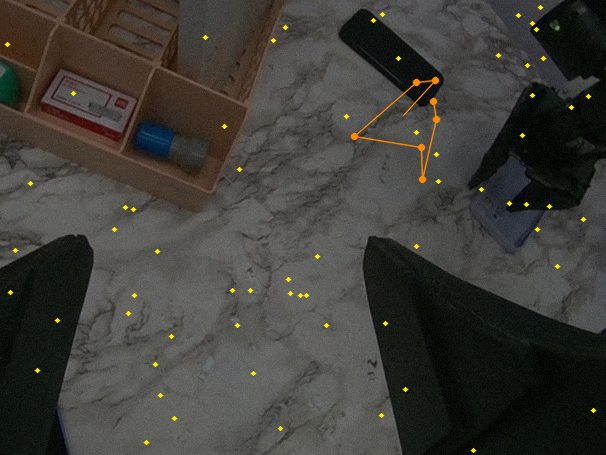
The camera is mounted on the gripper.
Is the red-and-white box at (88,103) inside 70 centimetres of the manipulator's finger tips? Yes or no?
Yes.
